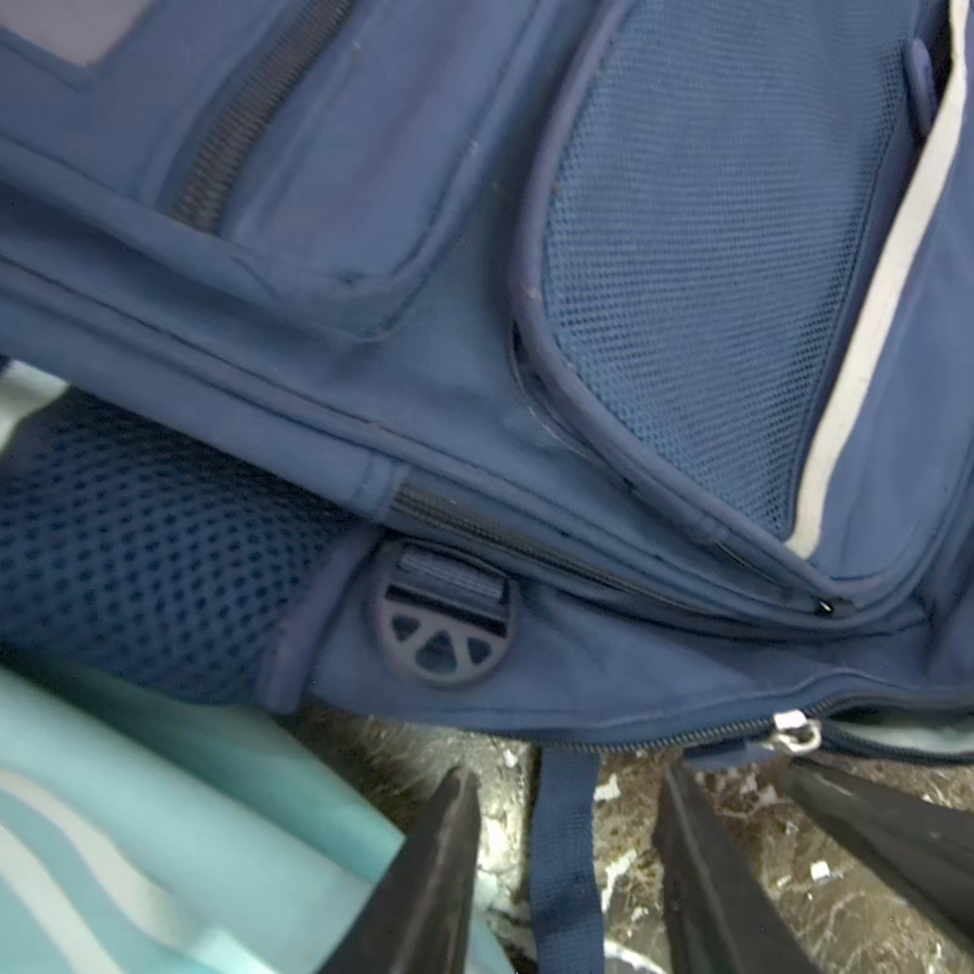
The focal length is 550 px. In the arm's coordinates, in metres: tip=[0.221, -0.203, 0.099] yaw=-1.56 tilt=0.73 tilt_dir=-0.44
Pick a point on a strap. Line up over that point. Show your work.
Strap: pixel (566, 901)
Where the gripper would land: (526, 755)
Gap right in the image ≈ 0.033 m
Gap up in the image ≈ -0.059 m
Image right, in the arm's axes = (cos(yaw), sin(yaw)) = (cos(-1.56), sin(-1.56)) = (0.011, -1.000)
Image up, in the arm's axes = (-sin(yaw), cos(yaw)) = (1.000, 0.011)
Move = gap right · image right + gap up · image up = 0.033 · (0.011, -1.000) + (-0.059) · (1.000, 0.011) = (-0.059, -0.034) m
Goal = tip + move = (0.221, -0.203) + (-0.059, -0.034) = (0.162, -0.237) m
Length of the move = √((-0.059)² + (-0.034)²) = 0.068 m
Already lined up (within 0.02 m)? 0.068 ≥ 0.02, so no
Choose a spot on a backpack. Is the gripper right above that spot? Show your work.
Backpack: pixel (636, 302)
Where the gripper would land: (526, 755)
Gap right in the image ≈ 0.019 m
Gap up in the image ≈ 0.093 m
Image right, in the arm's axes = (cos(yaw), sin(yaw)) = (cos(-1.56), sin(-1.56)) = (0.011, -1.000)
Image up, in the arm's axes = (-sin(yaw), cos(yaw)) = (1.000, 0.011)
Move = gap right · image right + gap up · image up = 0.019 · (0.011, -1.000) + 0.093 · (1.000, 0.011) = (0.093, -0.018) m
Goal = tip + move = (0.221, -0.203) + (0.093, -0.018) = (0.314, -0.221) m
Length of the move = √(0.093² + (-0.018)²) = 0.095 m
Lined up (within 0.02 m)? 0.095 ≥ 0.02, so no
